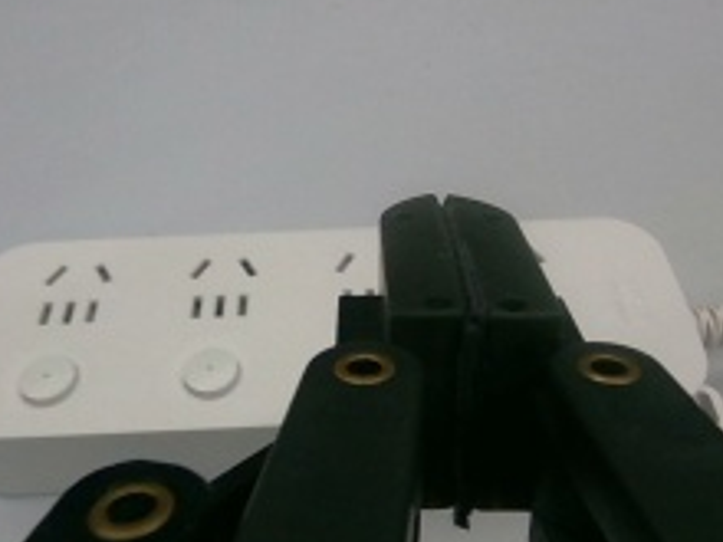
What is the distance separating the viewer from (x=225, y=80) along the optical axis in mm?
335

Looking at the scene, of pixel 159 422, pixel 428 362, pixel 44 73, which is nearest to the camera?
pixel 428 362

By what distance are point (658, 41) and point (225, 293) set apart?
260 mm

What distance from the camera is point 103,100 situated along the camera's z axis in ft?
1.08

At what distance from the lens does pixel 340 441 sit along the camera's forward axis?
0.217 ft

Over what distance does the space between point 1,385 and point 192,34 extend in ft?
0.76

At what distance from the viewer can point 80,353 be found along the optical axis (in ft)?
0.63

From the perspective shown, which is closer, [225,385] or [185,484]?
[185,484]

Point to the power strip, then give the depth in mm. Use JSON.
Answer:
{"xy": [188, 346], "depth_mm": 192}

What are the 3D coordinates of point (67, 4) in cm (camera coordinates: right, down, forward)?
(-15.6, -14.2, 38.9)

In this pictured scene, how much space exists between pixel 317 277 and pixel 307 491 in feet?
0.49

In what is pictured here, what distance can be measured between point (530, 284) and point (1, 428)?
0.478ft

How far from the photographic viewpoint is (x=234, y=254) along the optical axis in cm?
21.5

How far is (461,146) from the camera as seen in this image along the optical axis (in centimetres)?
29.8

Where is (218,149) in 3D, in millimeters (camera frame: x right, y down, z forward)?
(-59, -51, 302)

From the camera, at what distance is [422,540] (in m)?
0.18

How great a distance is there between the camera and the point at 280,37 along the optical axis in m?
0.36
